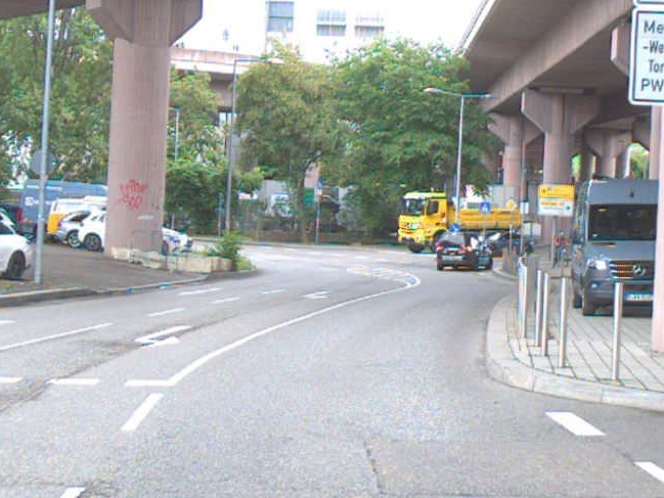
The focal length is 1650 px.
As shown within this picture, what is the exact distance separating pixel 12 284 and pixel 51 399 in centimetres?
2248

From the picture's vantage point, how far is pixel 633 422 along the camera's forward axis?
13795 mm

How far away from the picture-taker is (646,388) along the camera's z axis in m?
15.3

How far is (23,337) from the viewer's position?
78.3 feet

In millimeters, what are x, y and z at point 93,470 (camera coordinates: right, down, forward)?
(-1539, 1363, 10677)

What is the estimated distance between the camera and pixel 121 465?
10873mm

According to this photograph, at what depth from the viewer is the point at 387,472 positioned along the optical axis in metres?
10.9

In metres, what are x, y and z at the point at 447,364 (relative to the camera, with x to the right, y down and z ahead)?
(1.38, 1.32, 19.74)

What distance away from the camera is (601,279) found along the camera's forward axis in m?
30.9

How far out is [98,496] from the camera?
9.50 m

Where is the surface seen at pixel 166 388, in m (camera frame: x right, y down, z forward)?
(-1.67, 1.34, 16.71)

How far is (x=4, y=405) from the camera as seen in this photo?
14.8 m

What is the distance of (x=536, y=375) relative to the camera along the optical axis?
16.6 metres
